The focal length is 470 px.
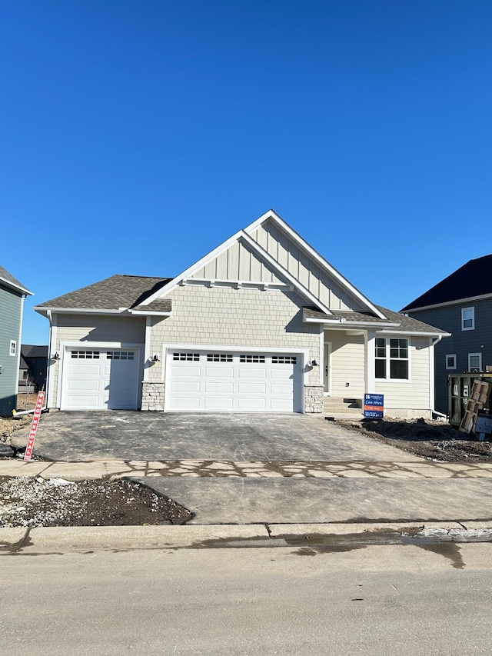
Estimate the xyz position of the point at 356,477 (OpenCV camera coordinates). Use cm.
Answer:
(194, 263, 831)

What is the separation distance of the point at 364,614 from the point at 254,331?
14.3 meters

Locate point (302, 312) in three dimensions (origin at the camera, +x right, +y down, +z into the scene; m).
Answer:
(2.17, -0.59, 18.16)

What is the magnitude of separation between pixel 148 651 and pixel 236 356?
14673mm

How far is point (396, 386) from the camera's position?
20.5 metres

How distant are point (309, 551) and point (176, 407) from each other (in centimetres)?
1248

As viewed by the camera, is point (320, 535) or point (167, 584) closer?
point (167, 584)

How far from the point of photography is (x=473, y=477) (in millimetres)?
8570

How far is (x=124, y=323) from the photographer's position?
17.9 meters

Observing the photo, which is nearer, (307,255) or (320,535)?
(320,535)

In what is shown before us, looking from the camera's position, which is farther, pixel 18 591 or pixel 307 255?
pixel 307 255

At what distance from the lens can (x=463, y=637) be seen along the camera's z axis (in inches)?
133

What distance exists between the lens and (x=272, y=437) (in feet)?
40.6

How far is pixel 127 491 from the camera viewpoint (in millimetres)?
7031

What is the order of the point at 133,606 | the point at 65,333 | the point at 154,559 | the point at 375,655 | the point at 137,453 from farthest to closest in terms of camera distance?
the point at 65,333, the point at 137,453, the point at 154,559, the point at 133,606, the point at 375,655

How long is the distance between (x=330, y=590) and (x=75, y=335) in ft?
50.4

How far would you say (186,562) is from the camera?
4.78 m

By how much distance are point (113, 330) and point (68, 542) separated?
515 inches

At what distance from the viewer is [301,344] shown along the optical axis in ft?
59.2

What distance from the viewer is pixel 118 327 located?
1780 cm

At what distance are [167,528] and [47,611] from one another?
2.03 metres

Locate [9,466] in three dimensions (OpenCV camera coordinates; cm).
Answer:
(-415, 243, 831)

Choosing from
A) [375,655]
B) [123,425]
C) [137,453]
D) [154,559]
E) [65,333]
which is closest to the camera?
[375,655]
